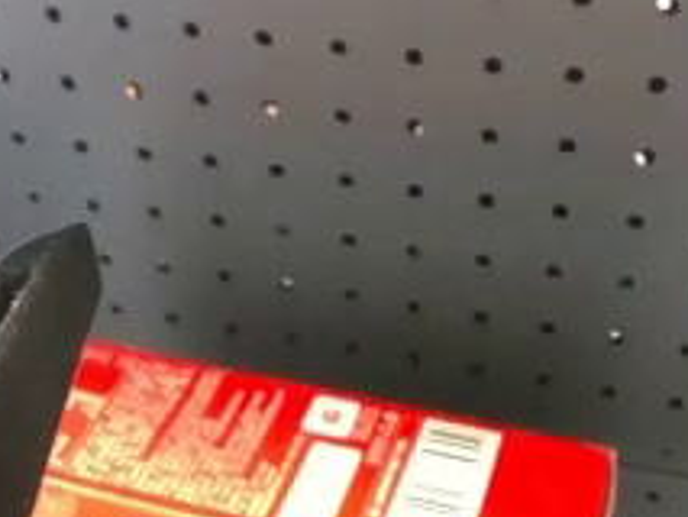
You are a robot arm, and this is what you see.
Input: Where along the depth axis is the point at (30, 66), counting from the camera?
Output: 38.8 cm.
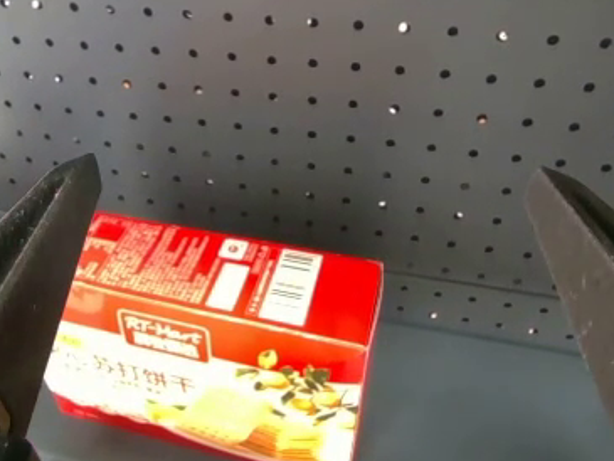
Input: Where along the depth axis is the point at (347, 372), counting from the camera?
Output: 26.8 cm.
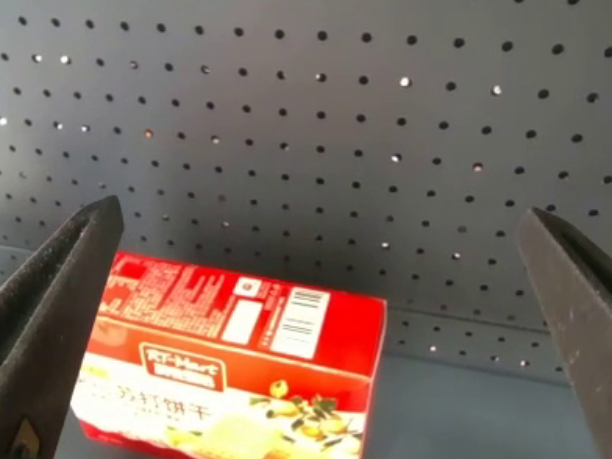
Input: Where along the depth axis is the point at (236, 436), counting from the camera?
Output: 30.9 cm.
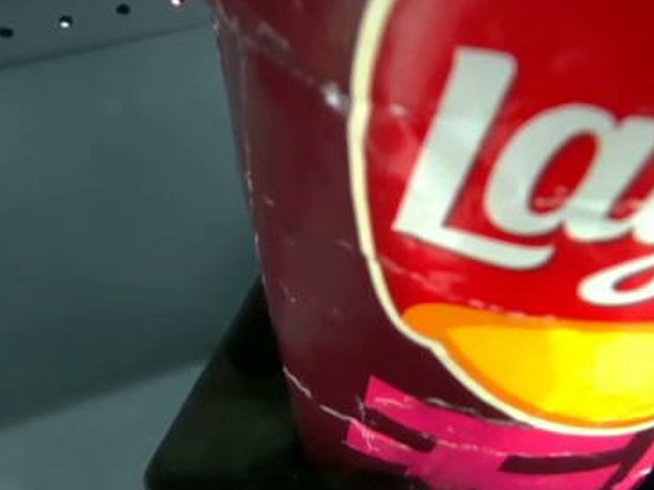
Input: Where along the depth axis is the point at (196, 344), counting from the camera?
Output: 21.6 cm.
